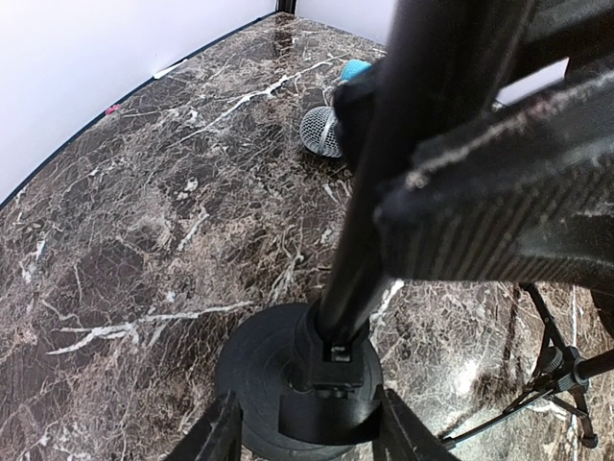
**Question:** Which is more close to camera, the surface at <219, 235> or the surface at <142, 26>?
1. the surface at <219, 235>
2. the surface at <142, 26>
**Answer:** 1

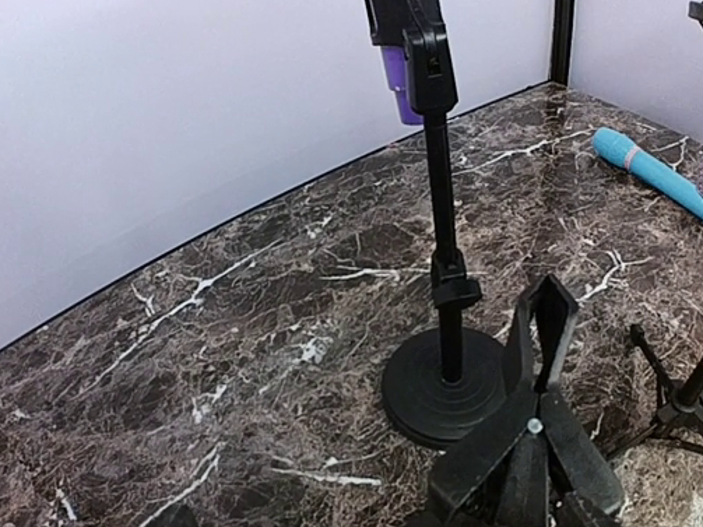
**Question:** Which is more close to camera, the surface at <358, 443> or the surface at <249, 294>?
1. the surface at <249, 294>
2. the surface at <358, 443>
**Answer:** 2

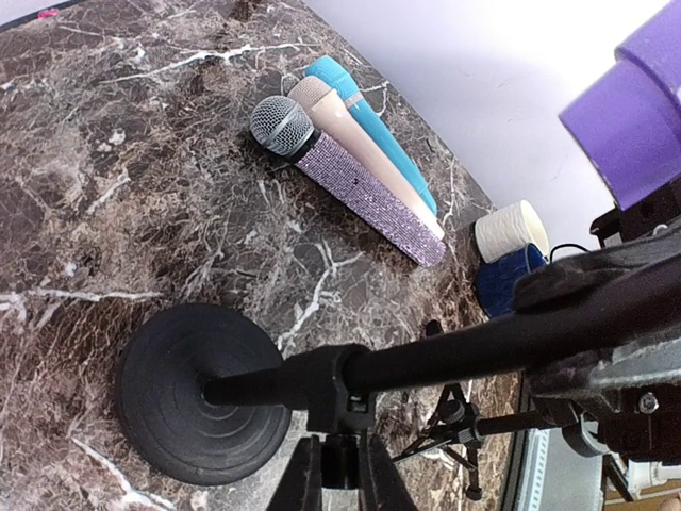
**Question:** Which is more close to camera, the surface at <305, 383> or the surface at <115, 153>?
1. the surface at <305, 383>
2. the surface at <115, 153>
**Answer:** 1

